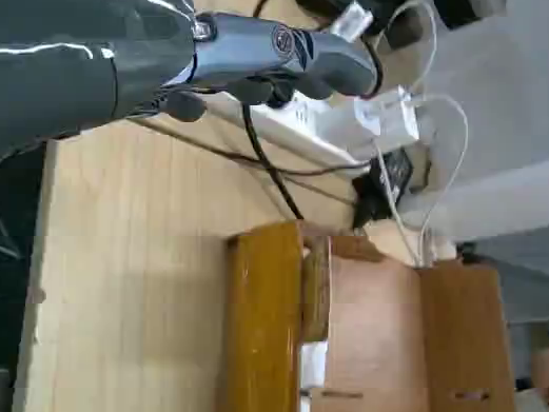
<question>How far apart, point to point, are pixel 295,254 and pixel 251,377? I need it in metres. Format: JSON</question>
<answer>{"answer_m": 0.086}</answer>
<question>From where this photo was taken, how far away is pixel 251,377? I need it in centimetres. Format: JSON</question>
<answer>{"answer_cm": 29.5}</answer>
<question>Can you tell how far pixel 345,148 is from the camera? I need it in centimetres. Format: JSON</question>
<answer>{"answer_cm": 45.8}</answer>
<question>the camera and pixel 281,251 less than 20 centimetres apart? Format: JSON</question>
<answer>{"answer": false}</answer>
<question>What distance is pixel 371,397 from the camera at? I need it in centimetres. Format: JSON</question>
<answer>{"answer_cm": 32.8}</answer>
